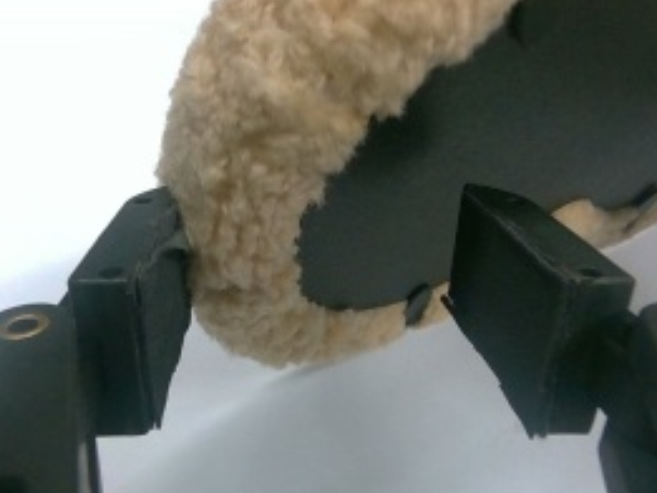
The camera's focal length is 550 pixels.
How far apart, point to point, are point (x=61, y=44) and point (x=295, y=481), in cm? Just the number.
22.3
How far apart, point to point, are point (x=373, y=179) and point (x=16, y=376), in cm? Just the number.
8.0
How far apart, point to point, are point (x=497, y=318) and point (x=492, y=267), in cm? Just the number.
0.9
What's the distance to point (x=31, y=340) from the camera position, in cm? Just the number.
6.8
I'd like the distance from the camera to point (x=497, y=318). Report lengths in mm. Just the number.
97
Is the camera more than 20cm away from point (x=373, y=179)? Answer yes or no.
No
